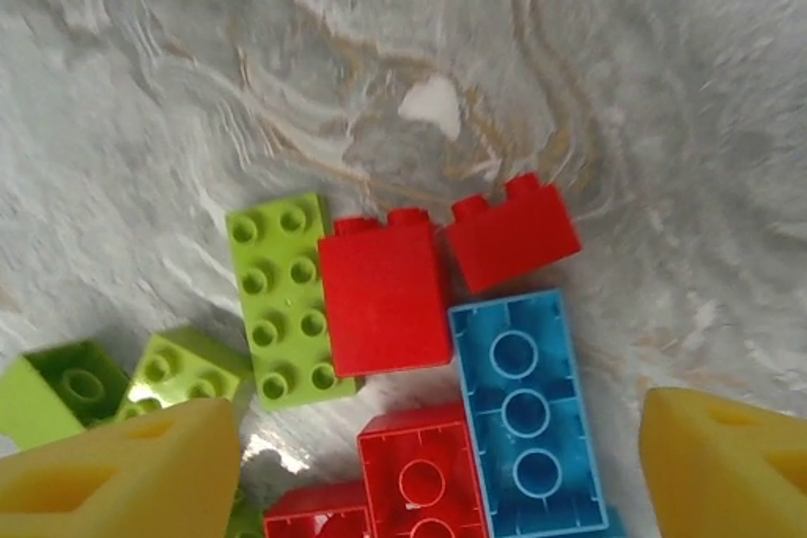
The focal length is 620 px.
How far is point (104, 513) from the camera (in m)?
0.060
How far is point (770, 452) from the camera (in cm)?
7.0
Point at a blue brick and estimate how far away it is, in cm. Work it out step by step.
Pixel: (526, 409)
Endpoints: (503, 299), (551, 536)
Size in the image = √((551 − 503)² + (536 − 299)²) = 242 px
Real size ≈ 6.3 cm
Depth = focal length × real size / size in the image = 620 × 6.3 / 242 = 16.1 cm
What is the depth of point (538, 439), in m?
0.168
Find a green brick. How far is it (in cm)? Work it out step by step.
Pixel: (274, 236)
Endpoints: (271, 204), (311, 401)
Size in the image = √((311 − 271)² + (401 − 204)²) = 201 px
Real size ≈ 6.2 cm
Depth = focal length × real size / size in the image = 620 × 6.2 / 201 = 19.1 cm
